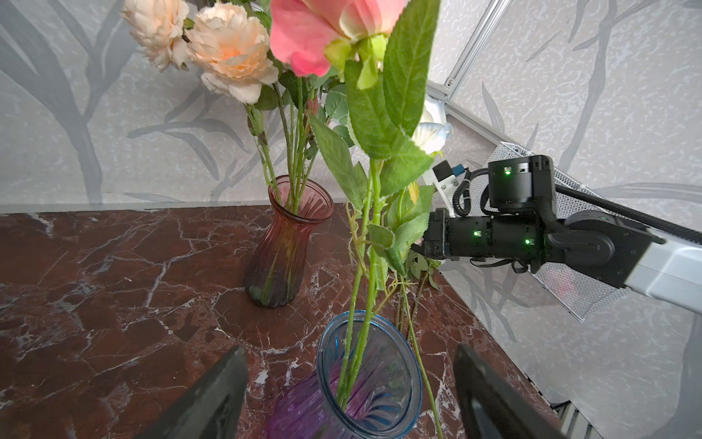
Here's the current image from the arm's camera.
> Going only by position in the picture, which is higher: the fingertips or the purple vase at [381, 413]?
The fingertips.
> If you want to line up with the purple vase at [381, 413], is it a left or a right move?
Right.
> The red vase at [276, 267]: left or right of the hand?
Left.
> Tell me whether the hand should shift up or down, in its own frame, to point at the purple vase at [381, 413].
Down.
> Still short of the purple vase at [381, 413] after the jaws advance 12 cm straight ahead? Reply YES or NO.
NO.
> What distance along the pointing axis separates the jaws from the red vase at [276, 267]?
265 mm.
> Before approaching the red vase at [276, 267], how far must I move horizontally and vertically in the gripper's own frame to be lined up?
120 mm left; 162 mm down.
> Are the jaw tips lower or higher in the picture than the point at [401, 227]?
Lower.
